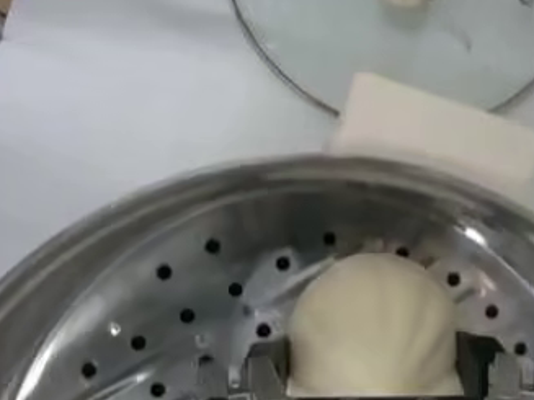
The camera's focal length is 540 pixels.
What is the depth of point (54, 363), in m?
0.248
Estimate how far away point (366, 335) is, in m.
0.221
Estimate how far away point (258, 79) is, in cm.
39.1
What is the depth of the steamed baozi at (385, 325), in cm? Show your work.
True size: about 7.1 cm
Edges: (289, 325), (456, 325)
Size in the image = 456 - 289 = 167 px
Depth = focal length * true size / size in the image = 540 * 7.1 / 167 = 23.0 cm
